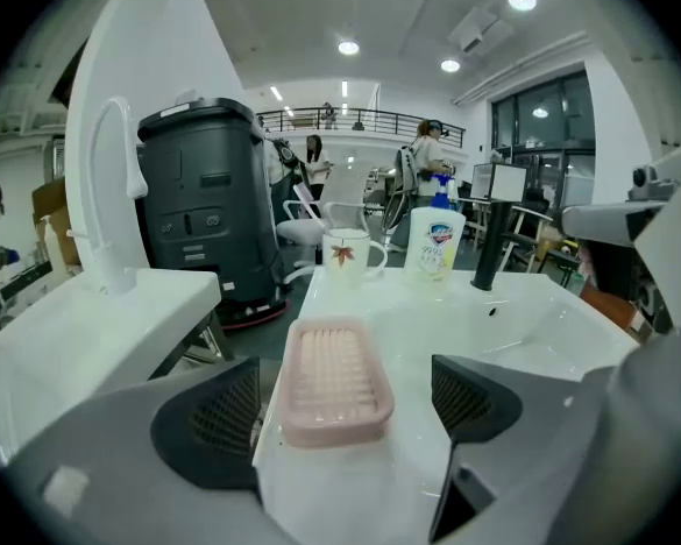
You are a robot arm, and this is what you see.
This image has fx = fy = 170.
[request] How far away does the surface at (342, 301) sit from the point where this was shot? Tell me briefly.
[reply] Close to 25.6 centimetres.
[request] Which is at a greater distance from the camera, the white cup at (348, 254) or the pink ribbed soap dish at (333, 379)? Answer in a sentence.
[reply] The white cup lies farther out.
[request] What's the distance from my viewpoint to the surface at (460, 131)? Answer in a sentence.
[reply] Its depth is about 427.0 centimetres.
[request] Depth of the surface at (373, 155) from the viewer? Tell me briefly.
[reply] Roughly 500.0 centimetres from the viewpoint.
